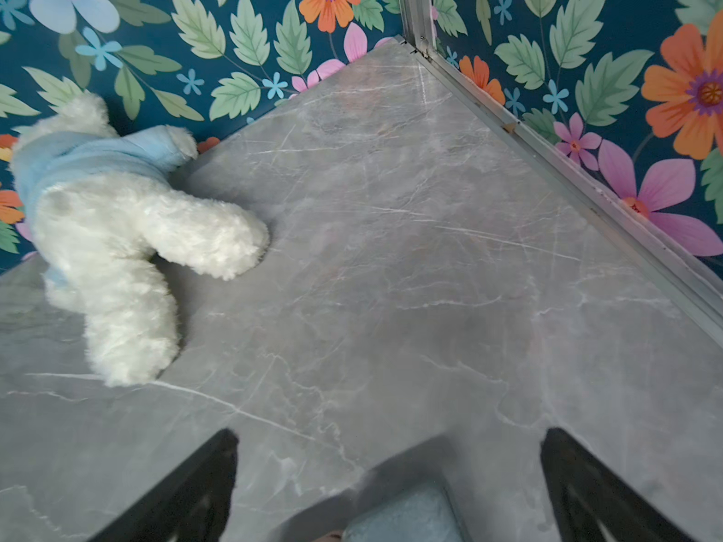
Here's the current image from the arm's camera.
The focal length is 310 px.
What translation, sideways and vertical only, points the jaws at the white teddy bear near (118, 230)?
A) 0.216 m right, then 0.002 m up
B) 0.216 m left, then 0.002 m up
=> B)
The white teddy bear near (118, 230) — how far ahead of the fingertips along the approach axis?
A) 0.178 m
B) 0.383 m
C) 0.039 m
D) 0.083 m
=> A)
